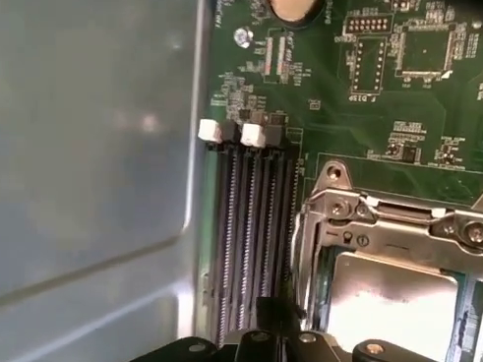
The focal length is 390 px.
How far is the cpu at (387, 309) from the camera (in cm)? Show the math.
Actual size ~ 4.2 cm
Edges: (330, 299), (453, 322)
Size in the image = sqrt((453 - 330)**2 + (322 - 299)**2) = 125 px
Distance = focal length * actual size / size in the image = 390 * 4.2 / 125 = 13.1 cm
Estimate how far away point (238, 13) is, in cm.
16.4
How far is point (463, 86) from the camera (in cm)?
12.7
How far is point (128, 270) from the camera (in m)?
0.155
